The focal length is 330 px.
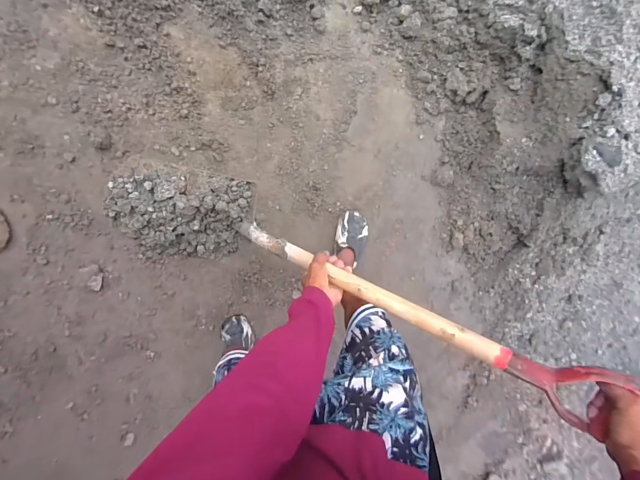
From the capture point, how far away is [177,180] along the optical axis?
2.426 feet

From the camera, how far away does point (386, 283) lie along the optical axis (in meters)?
1.264

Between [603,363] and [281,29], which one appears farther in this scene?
[603,363]

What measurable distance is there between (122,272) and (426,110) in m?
1.242

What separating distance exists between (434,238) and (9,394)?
169.6cm

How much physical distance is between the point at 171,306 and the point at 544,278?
141.2 centimetres

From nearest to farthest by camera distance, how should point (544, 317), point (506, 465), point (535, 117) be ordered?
point (535, 117) → point (544, 317) → point (506, 465)

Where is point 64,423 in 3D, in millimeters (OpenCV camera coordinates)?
(-977, 703, 1273)

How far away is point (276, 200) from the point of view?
1227mm

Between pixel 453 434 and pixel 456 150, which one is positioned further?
pixel 453 434

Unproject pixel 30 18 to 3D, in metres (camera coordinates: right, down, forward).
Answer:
(-0.946, -0.724, 1.128)

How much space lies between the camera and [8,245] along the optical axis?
116.4cm

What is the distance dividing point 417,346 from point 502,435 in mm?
595

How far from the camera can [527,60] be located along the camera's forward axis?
105.3 centimetres

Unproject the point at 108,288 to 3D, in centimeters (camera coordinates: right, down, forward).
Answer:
(-77.6, 17.8, 123.3)

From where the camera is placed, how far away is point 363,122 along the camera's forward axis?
3.919ft

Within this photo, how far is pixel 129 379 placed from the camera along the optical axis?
1263mm

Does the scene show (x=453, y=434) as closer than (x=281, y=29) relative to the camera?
No

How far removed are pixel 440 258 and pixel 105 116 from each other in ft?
4.293

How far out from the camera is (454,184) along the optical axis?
4.036ft

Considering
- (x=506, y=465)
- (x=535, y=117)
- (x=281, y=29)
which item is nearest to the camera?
(x=535, y=117)

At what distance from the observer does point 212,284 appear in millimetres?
1248

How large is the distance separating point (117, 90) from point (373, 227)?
1.006 meters
